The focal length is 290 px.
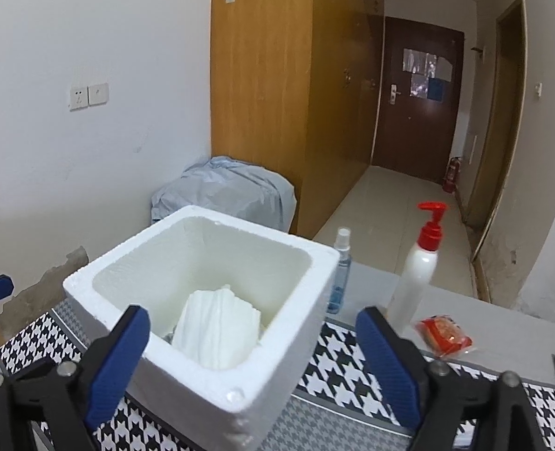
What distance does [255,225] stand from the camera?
0.940 feet

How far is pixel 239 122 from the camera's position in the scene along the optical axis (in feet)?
4.882

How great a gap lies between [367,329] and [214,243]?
22.7 cm

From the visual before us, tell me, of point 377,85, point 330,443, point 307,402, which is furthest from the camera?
point 377,85

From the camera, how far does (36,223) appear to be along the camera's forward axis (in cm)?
79.4

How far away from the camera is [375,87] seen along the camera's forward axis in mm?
2981

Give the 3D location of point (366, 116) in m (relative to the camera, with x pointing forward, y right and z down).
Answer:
(2.731, 0.939, -1.133)

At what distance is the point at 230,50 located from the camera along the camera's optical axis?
1306 mm

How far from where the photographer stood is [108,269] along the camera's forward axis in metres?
0.211

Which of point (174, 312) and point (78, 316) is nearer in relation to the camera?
point (78, 316)

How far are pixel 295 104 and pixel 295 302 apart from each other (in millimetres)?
1282

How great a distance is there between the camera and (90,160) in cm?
95.7

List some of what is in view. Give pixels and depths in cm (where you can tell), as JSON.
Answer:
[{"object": "white foam box", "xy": [275, 384]}, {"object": "small spray bottle", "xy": [341, 273]}, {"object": "red packet", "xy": [444, 334], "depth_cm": 33.5}, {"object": "houndstooth tablecloth", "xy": [345, 378], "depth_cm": 30.5}, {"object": "white pump bottle", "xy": [414, 281], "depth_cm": 29.3}]

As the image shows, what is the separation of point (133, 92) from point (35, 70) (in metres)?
0.476

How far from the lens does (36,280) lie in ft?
2.714

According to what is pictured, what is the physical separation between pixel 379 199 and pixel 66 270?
2.639m

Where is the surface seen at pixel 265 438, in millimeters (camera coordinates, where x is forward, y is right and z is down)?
(234, -7, 219)

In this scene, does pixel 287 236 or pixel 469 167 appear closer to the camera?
pixel 287 236
